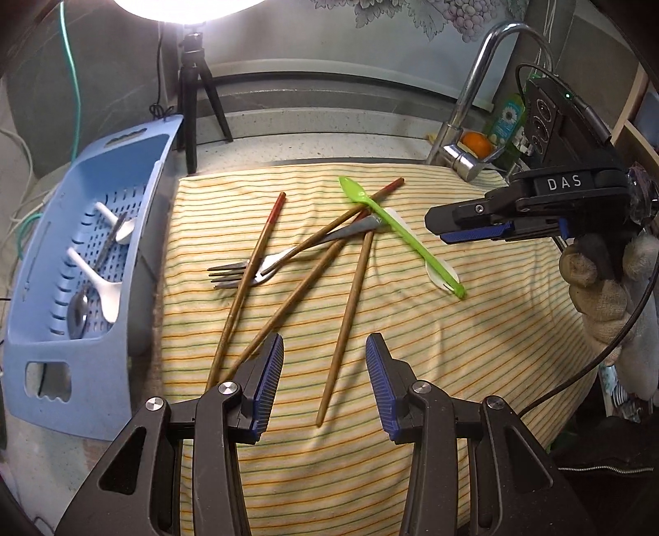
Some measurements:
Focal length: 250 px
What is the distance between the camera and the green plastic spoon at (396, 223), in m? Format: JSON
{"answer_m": 0.243}

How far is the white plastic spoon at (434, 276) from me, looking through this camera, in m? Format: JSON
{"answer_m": 0.226}

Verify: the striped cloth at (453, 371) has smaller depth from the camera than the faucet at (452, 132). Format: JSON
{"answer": true}

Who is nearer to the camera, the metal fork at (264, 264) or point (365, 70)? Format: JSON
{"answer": "metal fork at (264, 264)"}

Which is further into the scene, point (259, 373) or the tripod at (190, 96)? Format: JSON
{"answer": "tripod at (190, 96)"}

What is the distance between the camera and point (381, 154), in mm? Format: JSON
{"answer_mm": 410}

